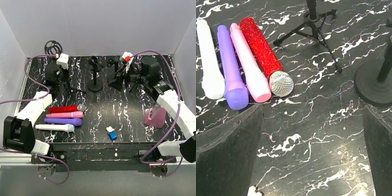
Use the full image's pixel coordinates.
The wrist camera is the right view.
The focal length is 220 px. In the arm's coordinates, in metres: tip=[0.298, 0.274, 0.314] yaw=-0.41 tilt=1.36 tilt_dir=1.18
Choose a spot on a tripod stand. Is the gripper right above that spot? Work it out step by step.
Tripod stand: pixel (312, 1)
Spot straight below the gripper: (325, 165)
Offset right in the image ≈ -0.013 m
Offset up in the image ≈ 0.269 m
Image right, in the arm's axes = (cos(yaw), sin(yaw)) = (cos(-0.41), sin(-0.41)) = (0.917, -0.399)
Image up, in the arm's axes = (-sin(yaw), cos(yaw)) = (0.399, 0.917)
Move = offset right × image right + offset up × image up = -0.013 × (0.917, -0.399) + 0.269 × (0.399, 0.917) = (0.095, 0.252) m
New position = tip + move = (0.298, 0.274) + (0.095, 0.252) = (0.393, 0.526) m
Length of the move = √(0.095² + 0.252²) = 0.269 m
Lined up (within 0.02 m)? 0.269 ≥ 0.02, so no
